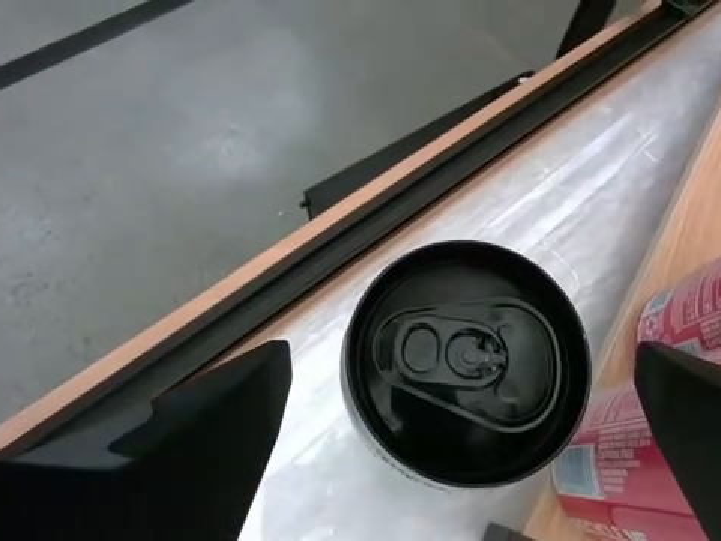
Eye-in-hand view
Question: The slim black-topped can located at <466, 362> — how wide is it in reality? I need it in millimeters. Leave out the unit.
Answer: 54

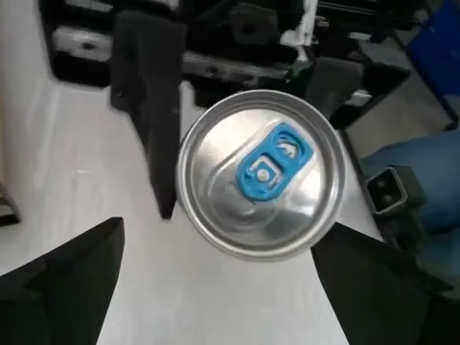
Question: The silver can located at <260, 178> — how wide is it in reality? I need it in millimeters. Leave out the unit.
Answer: 50

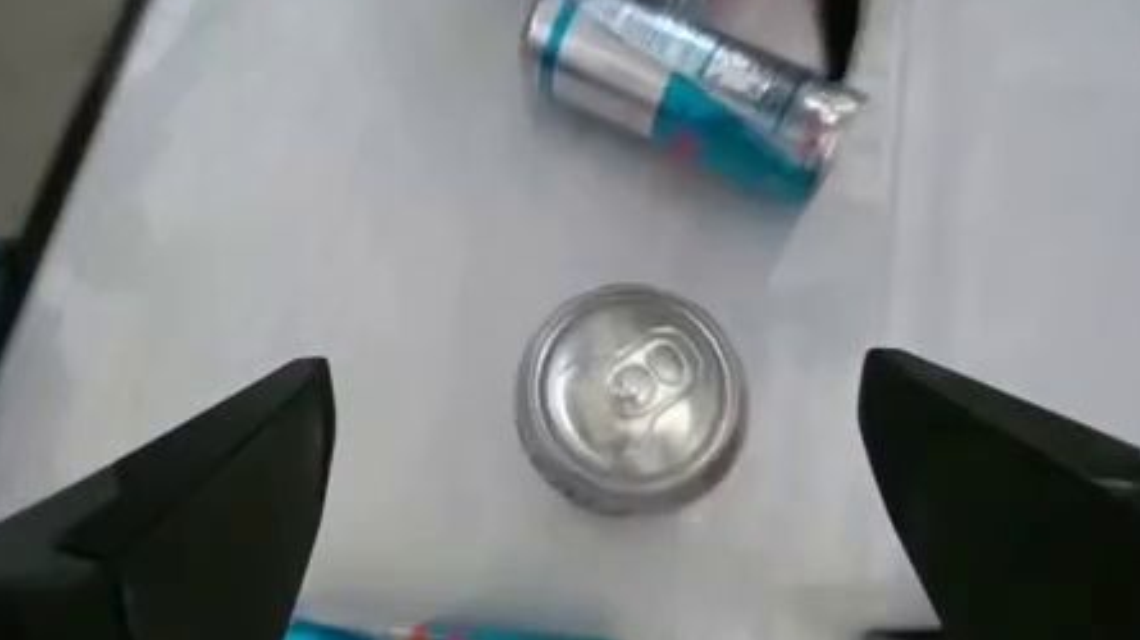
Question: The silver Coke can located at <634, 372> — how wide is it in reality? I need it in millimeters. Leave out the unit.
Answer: 61

